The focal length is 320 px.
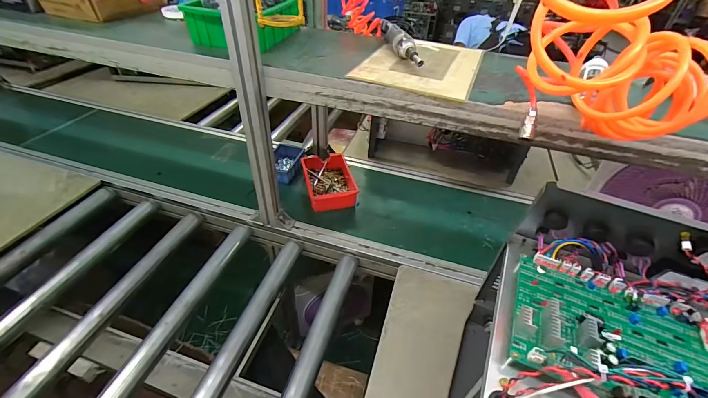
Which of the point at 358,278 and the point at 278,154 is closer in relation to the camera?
the point at 278,154

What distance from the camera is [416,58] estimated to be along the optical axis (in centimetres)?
60.9

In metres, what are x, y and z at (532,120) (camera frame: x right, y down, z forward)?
(0.266, -0.117, 0.482)

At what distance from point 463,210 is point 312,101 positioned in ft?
1.763

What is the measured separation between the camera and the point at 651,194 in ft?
2.382

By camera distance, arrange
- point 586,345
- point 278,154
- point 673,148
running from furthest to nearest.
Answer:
1. point 278,154
2. point 673,148
3. point 586,345

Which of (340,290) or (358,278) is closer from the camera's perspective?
(340,290)

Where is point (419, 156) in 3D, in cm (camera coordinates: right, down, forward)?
(22.7, -14.6, 111.7)

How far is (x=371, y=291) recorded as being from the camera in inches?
53.97

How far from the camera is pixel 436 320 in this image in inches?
26.29

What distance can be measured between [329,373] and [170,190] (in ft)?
2.369

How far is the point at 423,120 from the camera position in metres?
0.577

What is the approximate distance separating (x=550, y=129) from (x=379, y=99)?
0.936 ft

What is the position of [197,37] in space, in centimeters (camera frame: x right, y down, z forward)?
(-32.2, -33.2, 66.6)

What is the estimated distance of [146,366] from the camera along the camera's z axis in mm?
607

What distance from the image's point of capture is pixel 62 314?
0.805 m

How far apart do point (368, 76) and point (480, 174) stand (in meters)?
0.621

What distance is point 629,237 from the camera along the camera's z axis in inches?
16.04

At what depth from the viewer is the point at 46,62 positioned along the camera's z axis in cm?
163.8

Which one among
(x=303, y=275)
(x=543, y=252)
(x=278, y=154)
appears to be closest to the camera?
(x=543, y=252)

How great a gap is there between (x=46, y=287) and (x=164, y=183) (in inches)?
14.63

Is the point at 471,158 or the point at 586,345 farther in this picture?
the point at 471,158

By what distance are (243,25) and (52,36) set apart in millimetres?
583
